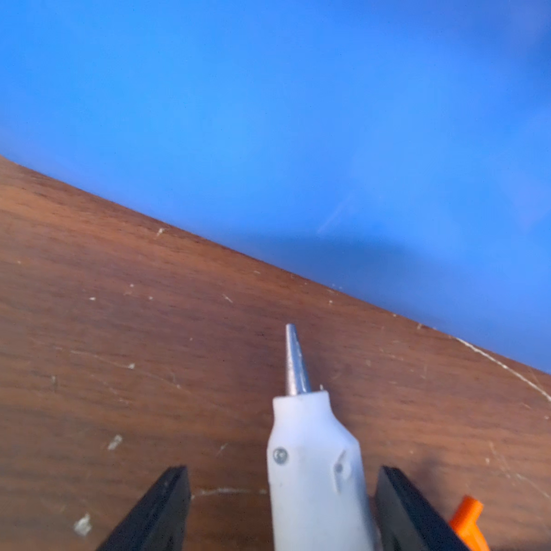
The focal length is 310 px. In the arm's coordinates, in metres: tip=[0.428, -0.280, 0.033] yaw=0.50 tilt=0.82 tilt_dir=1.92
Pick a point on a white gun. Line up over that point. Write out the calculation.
White gun: pixel (311, 467)
Spot straight below the gripper: (276, 471)
Error right in the image ≈ 0.006 m
Error up in the image ≈ 0.003 m
Image right, in the arm's axes = (cos(yaw), sin(yaw)) = (cos(0.50), sin(0.50)) = (0.878, 0.479)
Image up, in the arm's axes = (-sin(yaw), cos(yaw)) = (-0.479, 0.878)
Move = error right · image right + error up · image up = 0.006 · (0.878, 0.479) + 0.003 · (-0.479, 0.878) = (0.004, 0.006) m
New position = tip + move = (0.428, -0.280) + (0.004, 0.006) = (0.432, -0.274) m
Distance to move = √(0.004² + 0.006²) = 0.007 m
Already lined up (within 0.02 m)? 0.007 < 0.02, so yes
